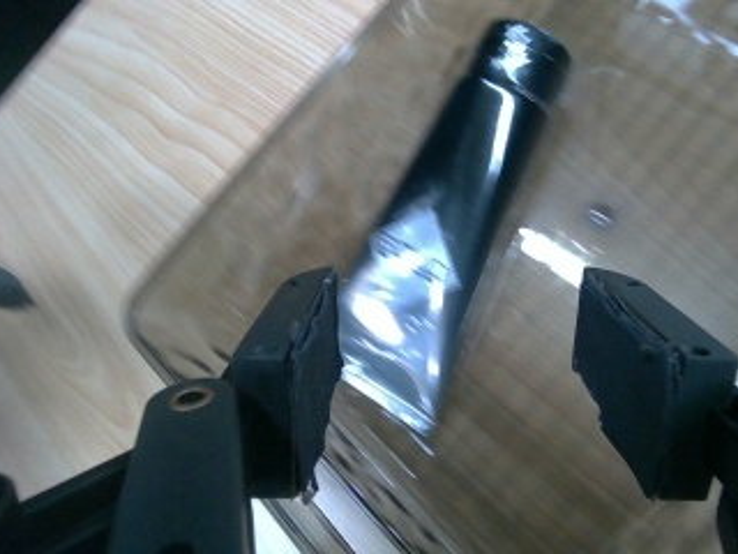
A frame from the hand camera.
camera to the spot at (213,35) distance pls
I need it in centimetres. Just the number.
27.5
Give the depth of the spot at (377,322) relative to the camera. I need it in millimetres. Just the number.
183
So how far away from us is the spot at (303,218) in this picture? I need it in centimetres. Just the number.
23.0
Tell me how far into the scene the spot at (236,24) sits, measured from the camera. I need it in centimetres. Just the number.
27.1
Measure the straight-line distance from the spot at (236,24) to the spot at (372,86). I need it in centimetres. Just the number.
9.3
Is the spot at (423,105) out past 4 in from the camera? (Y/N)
Y
